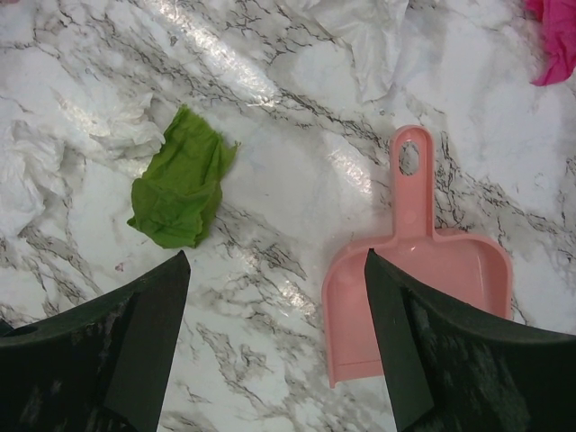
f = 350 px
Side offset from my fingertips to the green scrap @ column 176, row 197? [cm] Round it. My estimate is 7 cm to the left.
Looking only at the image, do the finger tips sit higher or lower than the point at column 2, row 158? In the image, the finger tips appear lower than the point at column 2, row 158.
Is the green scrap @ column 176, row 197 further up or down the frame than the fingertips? In the frame, the green scrap @ column 176, row 197 appears further up.
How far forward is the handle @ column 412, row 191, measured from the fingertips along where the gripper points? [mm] 88 mm more.
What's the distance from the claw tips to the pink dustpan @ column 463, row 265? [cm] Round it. It measures 19 cm.
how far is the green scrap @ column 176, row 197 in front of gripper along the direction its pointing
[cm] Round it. 8 cm forward.
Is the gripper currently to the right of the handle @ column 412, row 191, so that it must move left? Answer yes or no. No
